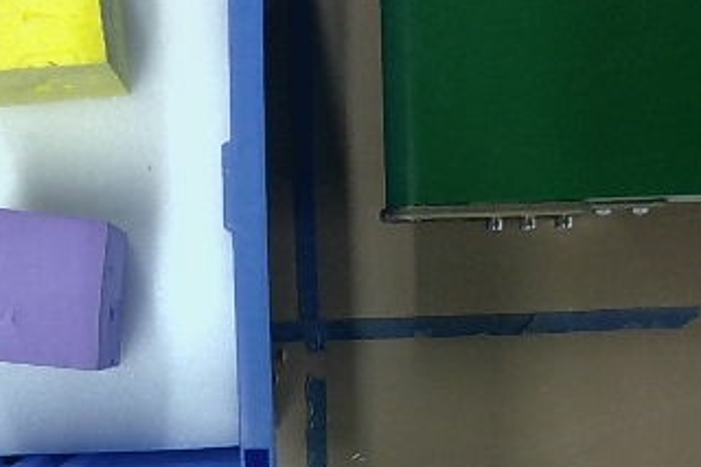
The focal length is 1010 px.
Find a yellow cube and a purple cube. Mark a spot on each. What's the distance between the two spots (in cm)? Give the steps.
Yellow cube: at (31, 7), depth: about 38.6 cm
Purple cube: at (40, 283), depth: about 38.8 cm
Offset in the image plane: about 10.5 cm
Depth offset = 38.8 - 38.6 = 0.2 cm
Total distance = sqrt(offset in the image plane^2 + depth offset^2) = sqrt(10.5^2 + 0.2^2) = 10.5 cm
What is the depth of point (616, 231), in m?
0.472
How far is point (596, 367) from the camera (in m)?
0.475
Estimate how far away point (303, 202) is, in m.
0.475
